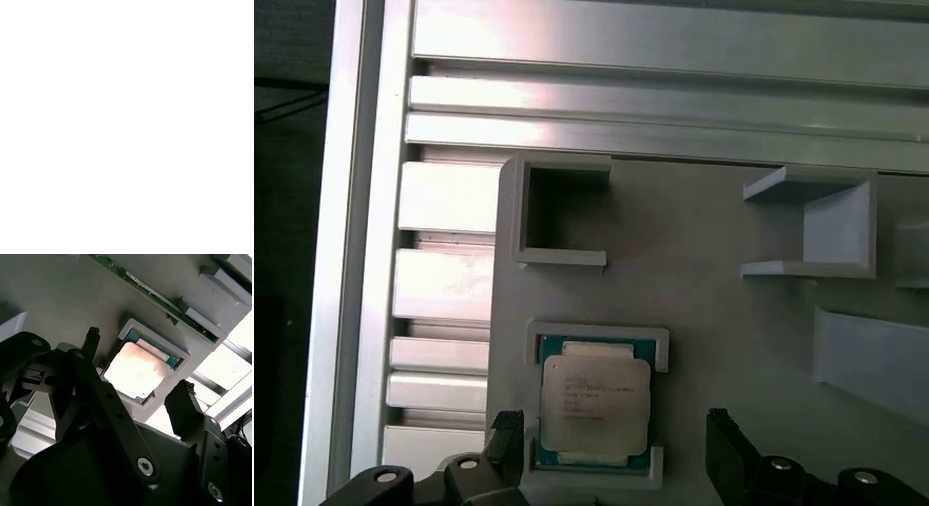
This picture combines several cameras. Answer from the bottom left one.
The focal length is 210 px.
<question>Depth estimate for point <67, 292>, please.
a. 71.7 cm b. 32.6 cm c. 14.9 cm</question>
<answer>c</answer>
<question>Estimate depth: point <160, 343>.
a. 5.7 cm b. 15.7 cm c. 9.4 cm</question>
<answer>b</answer>
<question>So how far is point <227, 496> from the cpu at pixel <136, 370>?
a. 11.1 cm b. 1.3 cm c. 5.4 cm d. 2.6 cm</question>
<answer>a</answer>
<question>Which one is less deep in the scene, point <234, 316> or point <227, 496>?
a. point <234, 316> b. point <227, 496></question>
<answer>b</answer>
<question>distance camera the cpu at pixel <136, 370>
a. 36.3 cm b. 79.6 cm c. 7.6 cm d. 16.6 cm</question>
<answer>d</answer>
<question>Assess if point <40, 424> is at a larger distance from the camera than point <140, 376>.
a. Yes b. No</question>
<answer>a</answer>
